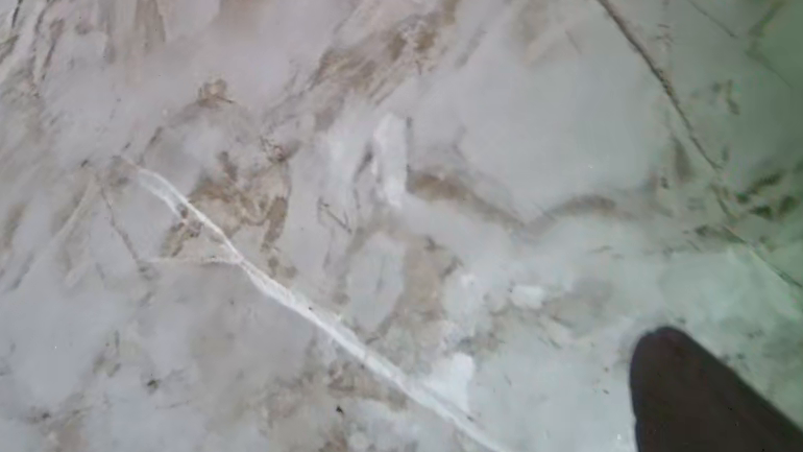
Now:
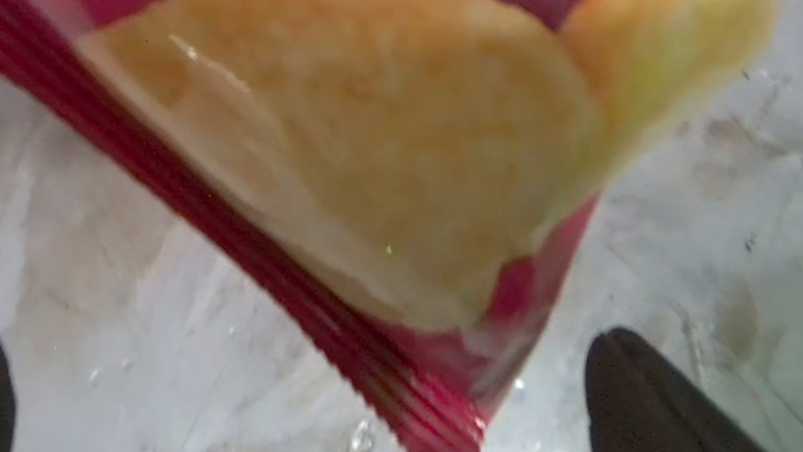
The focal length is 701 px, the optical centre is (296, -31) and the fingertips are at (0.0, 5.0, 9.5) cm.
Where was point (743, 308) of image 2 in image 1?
out of view
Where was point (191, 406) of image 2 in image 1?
[312, 34]
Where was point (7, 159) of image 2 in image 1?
out of view
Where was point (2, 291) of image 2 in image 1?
out of view
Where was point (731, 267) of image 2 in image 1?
out of view
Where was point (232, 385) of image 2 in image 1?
[330, 18]
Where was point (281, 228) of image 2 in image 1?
out of view
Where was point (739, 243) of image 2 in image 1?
out of view
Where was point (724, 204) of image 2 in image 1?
out of view
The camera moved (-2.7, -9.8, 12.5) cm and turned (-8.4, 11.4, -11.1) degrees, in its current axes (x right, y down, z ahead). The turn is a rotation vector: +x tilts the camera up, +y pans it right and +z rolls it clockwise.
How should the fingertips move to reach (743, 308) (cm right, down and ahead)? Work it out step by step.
In image 1: out of view, so can't triangulate
Depth by eye ≈ 13.3 cm
Right of the camera ≈ 8.5 cm
Down from the camera ≈ 6.0 cm
From the fingertips = (right, down, depth) - fingertips = (8.5, 6.0, 13.3) - (0.0, 5.0, 9.5) = (8.5, 1.0, 3.8) cm
Would closing now pinch that exact spot? no
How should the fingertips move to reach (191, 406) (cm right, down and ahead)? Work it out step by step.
In image 1: (312, 34)
Lens distortion: small
Without the rotation = (312, 34) rotated by (8.4, -11.4, 11.1) degrees = (169, -80)
Disparity in y = -80 - 406 = -486 px
Pixels from centre = -80 - (-31) = -49 px
Depth = (focal length * move down - pixels from centre * move ahead) / disparity = (701 * (-9.8) - (-49) * 12.5) / (-486) = (-6869.8 - (-612.5)) / (-486) = -6257.3 / (-486) = 12.9 cm
Right of the camera ≈ -1.9 cm
Down from the camera ≈ 7.5 cm
From the fingertips = (right, down, depth) - fingertips = (-1.9, 7.5, 12.9) - (0.0, 5.0, 9.5) = (-1.9, 2.5, 3.4) cm
Would closing now pinch that exact spot? no
